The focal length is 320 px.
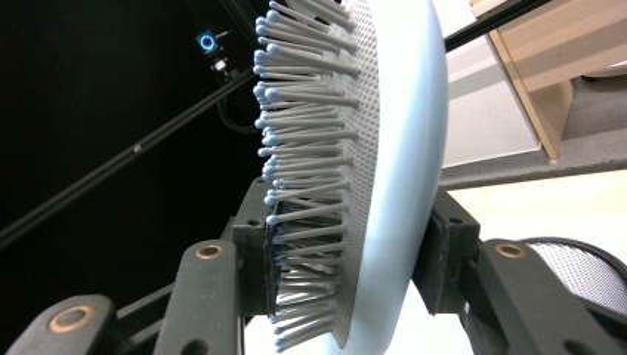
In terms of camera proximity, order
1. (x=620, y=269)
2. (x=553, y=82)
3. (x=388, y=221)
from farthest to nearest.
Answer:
1. (x=553, y=82)
2. (x=620, y=269)
3. (x=388, y=221)

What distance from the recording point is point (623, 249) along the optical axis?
0.270 metres

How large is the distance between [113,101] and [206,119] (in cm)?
34.4

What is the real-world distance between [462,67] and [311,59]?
4.493 ft

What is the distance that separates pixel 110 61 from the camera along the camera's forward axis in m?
1.132

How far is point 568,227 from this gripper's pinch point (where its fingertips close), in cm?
32.2

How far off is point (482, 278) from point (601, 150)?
5.070ft

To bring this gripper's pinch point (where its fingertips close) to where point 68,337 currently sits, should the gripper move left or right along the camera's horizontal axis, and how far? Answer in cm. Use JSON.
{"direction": "left", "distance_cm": 4.9}

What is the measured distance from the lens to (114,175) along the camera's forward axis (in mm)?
1107

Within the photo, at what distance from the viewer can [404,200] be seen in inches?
2.78

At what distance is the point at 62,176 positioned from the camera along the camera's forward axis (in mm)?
1021

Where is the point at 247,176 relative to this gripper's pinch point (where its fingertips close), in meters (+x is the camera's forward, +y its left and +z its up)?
(1.340, 0.299, 0.013)

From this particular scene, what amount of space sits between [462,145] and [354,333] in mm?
1541

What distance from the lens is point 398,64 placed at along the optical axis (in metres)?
0.065

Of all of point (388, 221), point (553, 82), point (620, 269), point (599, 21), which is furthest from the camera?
point (553, 82)

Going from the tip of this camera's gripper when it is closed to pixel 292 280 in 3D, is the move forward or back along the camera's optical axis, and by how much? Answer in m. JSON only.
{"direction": "back", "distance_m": 0.022}

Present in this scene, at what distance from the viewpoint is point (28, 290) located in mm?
967

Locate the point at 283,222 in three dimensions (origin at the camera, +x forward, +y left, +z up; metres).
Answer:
(0.088, 0.008, -0.012)

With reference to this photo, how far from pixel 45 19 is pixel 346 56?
1.370 metres

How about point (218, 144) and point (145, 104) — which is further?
point (218, 144)

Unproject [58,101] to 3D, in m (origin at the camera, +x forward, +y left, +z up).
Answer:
(1.033, 0.823, 0.249)

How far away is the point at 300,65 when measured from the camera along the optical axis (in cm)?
8.4

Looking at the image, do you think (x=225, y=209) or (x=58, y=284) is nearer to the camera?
(x=58, y=284)

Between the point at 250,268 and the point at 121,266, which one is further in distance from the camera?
the point at 121,266

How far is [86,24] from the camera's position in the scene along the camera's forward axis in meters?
1.096

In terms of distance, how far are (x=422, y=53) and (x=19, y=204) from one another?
4.166ft

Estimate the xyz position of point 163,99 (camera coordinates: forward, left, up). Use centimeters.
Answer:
(123.3, 57.3, 30.1)
